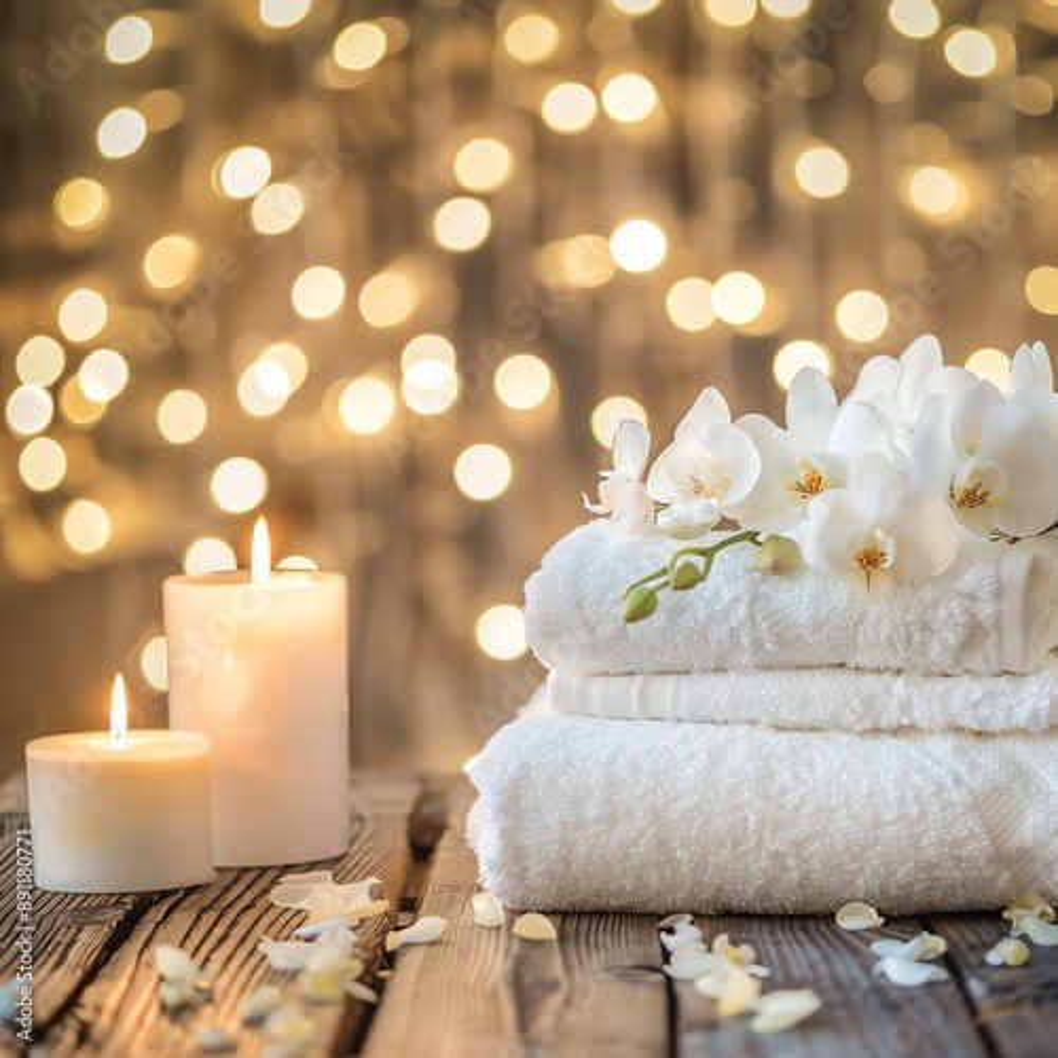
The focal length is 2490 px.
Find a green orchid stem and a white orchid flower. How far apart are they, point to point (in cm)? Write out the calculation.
Green orchid stem: pixel (697, 555), depth ≈ 105.5 cm
White orchid flower: pixel (807, 451), depth ≈ 105.5 cm
Offset in the image plane ≈ 6.4 cm
Depth offset = 105.5 − 105.5 = 0.0 cm
Total distance = √(offset in the image plane² + depth offset²) = √(6.4² + 0.0²) = 6.4 cm
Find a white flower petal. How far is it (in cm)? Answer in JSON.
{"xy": [910, 972], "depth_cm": 94.3}
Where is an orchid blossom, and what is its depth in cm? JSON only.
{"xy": [879, 530], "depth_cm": 100.3}
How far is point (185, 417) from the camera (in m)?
1.39
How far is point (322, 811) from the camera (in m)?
1.18
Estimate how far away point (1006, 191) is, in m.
1.37
